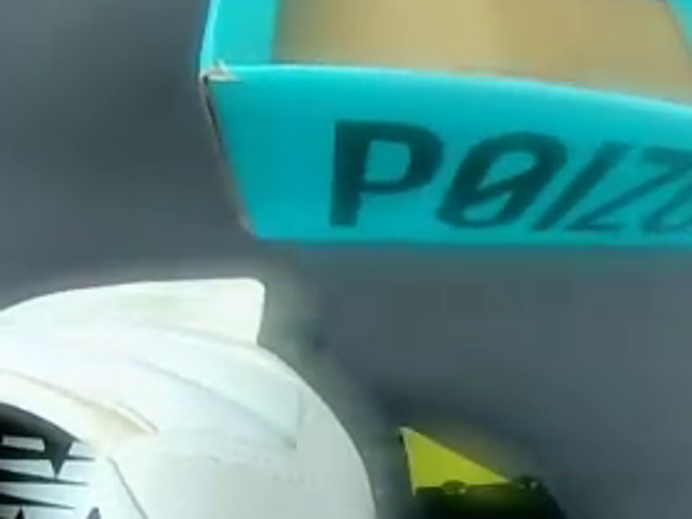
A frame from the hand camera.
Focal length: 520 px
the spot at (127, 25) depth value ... 378 mm.
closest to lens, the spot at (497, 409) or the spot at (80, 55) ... The spot at (497, 409).
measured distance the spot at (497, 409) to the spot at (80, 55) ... 408 mm.
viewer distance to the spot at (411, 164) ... 232 mm.
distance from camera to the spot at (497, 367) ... 302 mm.
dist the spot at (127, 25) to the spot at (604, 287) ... 421 mm.
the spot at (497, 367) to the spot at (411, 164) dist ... 143 mm.
